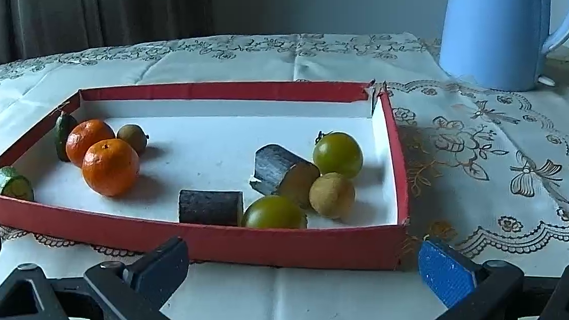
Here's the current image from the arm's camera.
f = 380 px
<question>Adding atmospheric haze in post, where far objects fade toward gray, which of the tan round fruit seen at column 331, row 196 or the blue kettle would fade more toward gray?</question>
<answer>The blue kettle</answer>
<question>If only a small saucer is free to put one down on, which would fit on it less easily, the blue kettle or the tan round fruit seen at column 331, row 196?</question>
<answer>The blue kettle</answer>
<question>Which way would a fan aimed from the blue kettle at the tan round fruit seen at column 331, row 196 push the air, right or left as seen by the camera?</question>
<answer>Left</answer>
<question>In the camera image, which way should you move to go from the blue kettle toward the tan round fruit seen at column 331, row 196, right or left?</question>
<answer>Left</answer>
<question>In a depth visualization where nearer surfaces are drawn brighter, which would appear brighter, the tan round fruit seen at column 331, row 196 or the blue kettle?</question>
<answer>The tan round fruit</answer>
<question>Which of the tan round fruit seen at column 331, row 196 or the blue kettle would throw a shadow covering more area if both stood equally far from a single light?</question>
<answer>The blue kettle</answer>
